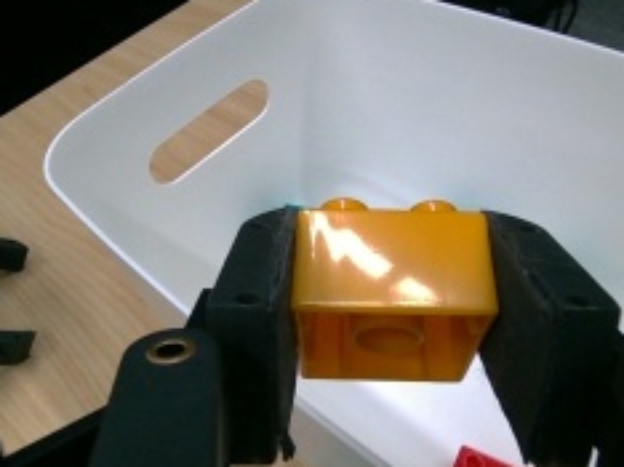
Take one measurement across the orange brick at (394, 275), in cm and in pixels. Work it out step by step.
Physical size ≈ 3.0 cm
Edges: (392, 381), (396, 213)
Apparent size = √((396 − 392)² + (381 − 213)²) = 168 px
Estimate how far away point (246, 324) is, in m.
0.074
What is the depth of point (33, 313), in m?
0.384
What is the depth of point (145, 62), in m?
0.565
